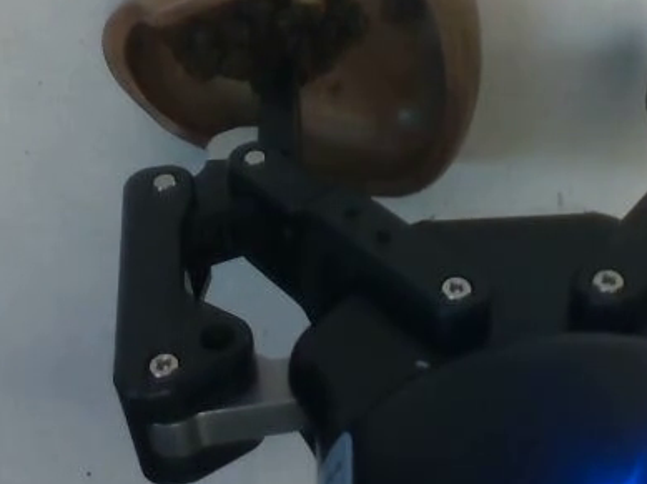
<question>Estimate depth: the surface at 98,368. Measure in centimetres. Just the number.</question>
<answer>38.4</answer>
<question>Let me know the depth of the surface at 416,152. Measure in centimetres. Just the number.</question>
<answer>28.1</answer>
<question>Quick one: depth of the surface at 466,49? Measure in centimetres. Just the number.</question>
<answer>25.1</answer>
